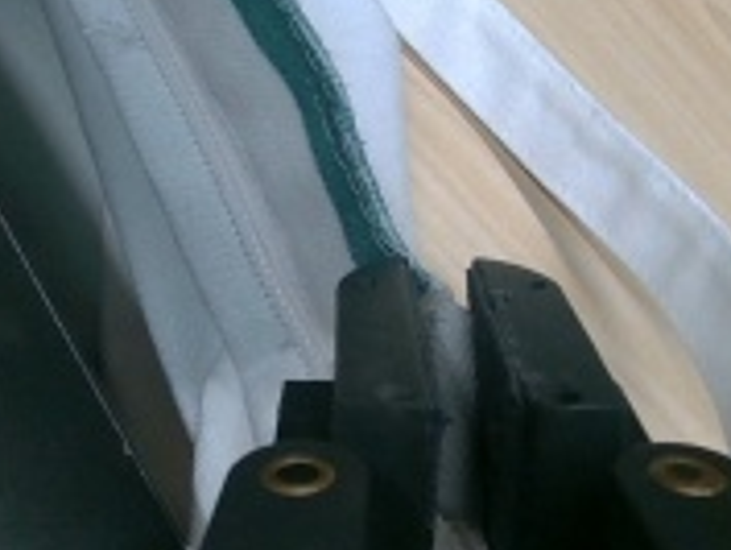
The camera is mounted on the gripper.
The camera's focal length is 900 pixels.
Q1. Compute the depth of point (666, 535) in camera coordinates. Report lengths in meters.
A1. 0.065

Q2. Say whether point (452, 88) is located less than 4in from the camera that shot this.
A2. No

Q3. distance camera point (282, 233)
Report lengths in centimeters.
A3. 12.8

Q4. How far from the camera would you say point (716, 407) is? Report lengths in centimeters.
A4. 22.2

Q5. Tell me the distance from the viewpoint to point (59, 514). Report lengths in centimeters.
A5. 12.3

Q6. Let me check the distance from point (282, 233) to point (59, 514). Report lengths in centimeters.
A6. 5.0

